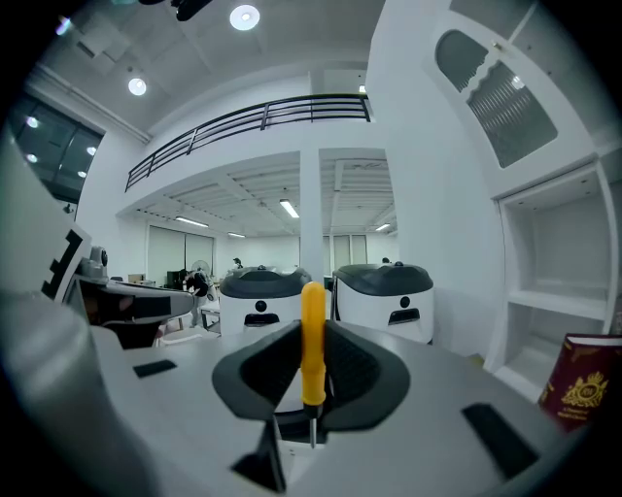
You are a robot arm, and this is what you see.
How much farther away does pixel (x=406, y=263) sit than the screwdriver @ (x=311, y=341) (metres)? 1.11 m.
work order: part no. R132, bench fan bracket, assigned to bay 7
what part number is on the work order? the part number is R132.
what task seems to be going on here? the gripper seems to be picking up or moving a screwdriver.
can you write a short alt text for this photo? a fisheye view of a gripper over a grey surface in a white room with a balcony overhead.
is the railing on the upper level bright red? no, the railing up there is black.
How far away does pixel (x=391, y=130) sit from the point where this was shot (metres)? 1.20 m.
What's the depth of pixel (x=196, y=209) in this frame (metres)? 3.58 m.
